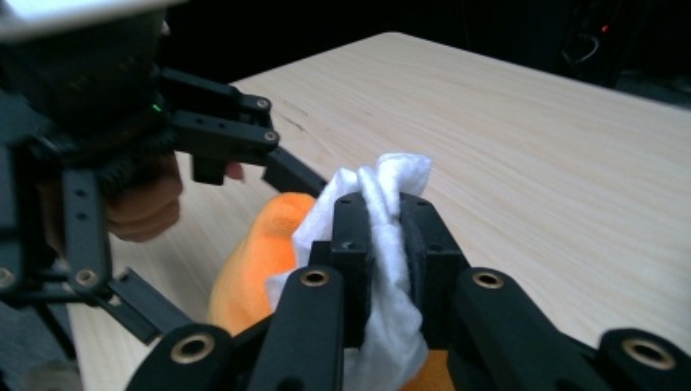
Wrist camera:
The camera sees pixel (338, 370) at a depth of 0.049m.
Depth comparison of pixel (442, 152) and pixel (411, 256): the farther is pixel (442, 152).
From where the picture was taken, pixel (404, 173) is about 0.121m away.
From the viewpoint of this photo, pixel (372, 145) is 0.385m away.
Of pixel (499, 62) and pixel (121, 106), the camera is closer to pixel (121, 106).
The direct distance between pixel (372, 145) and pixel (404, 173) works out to 0.267m.
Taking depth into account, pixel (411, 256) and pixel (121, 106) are 0.134m apart.
